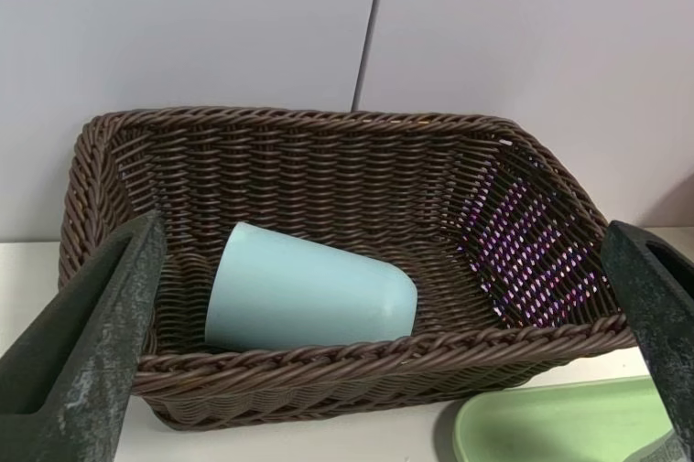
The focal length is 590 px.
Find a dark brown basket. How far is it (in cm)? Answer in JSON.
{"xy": [436, 192], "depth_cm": 43.7}
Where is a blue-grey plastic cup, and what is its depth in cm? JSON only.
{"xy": [302, 293], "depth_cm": 30.0}
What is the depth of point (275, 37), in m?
0.347
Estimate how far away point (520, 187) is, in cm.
40.4
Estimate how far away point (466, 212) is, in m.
0.445
